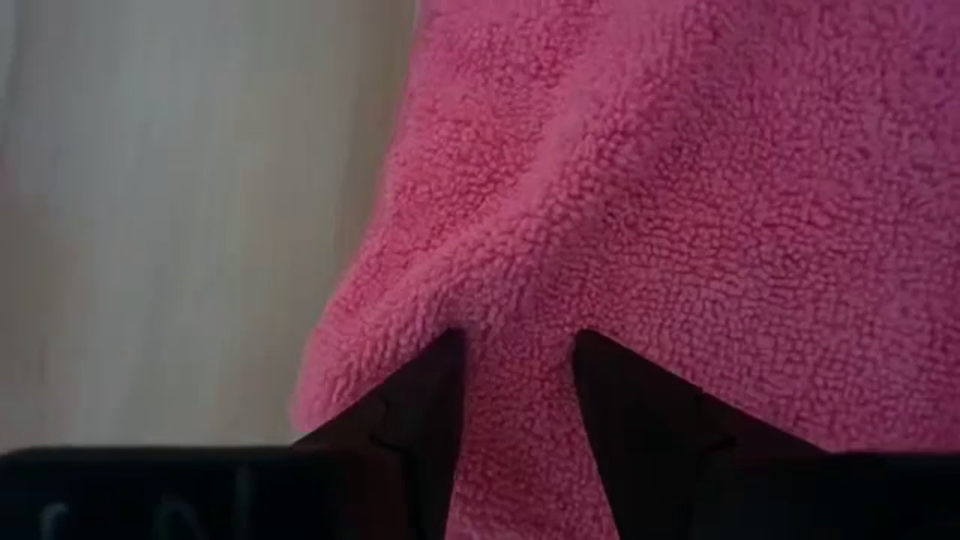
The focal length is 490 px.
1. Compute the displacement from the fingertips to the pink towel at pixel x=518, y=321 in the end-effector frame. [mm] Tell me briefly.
It needs 3 mm left, 9 mm up and 0 mm forward.
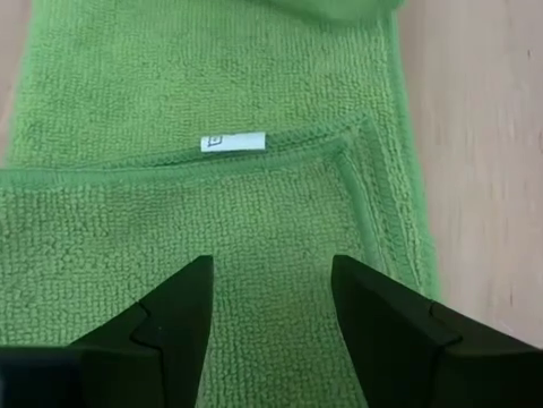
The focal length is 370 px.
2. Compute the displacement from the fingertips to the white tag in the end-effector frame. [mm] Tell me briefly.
It needs 15 mm left, 31 mm up and 33 mm forward.
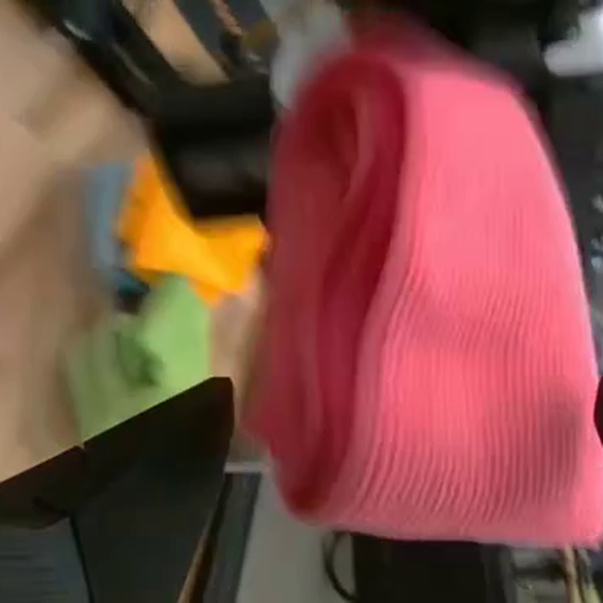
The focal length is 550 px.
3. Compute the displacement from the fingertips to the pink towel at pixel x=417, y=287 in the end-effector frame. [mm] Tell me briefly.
It needs 2 mm left, 24 mm up and 3 mm back.
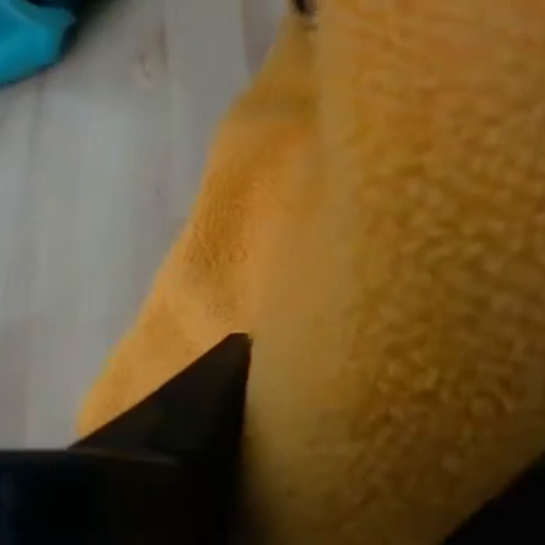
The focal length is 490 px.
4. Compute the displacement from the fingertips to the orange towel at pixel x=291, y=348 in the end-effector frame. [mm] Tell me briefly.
It needs 8 mm left, 20 mm up and 30 mm back.
